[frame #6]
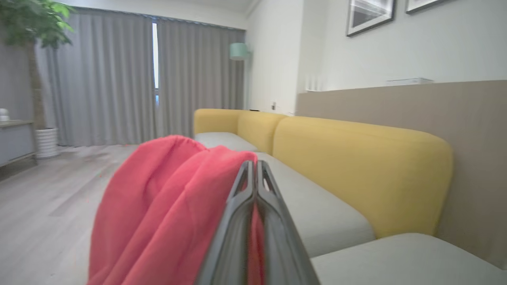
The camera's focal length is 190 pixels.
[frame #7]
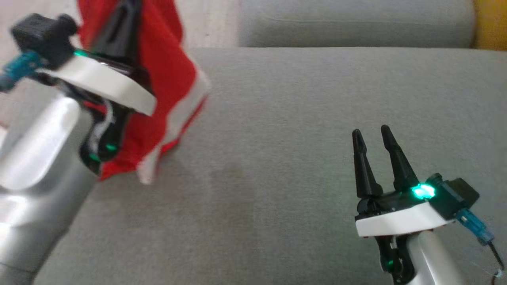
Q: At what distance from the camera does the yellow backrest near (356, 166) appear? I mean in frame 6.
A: About 2.9ft
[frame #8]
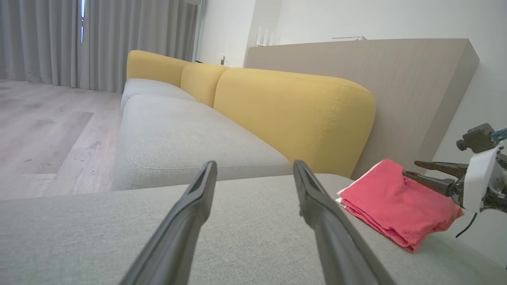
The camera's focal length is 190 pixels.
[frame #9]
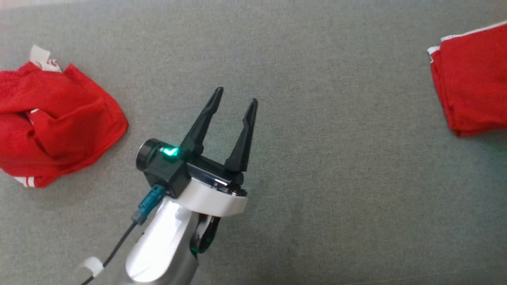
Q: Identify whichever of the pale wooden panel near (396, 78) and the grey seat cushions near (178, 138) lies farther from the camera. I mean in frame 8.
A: The pale wooden panel
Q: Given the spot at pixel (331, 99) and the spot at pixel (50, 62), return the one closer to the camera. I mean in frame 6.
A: The spot at pixel (331, 99)
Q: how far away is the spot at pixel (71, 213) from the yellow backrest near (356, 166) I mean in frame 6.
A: About 5.7ft
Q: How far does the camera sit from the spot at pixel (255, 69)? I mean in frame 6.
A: About 9.7ft
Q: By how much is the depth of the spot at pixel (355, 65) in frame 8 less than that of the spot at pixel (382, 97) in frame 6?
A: 0.5ft
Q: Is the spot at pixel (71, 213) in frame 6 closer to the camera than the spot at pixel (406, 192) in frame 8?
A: No
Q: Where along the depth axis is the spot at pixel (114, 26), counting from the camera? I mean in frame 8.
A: About 8.5ft
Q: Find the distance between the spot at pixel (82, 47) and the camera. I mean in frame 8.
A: About 8.2ft
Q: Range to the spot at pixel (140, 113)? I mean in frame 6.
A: About 10.4ft
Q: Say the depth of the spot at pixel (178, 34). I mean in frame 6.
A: About 10.2ft
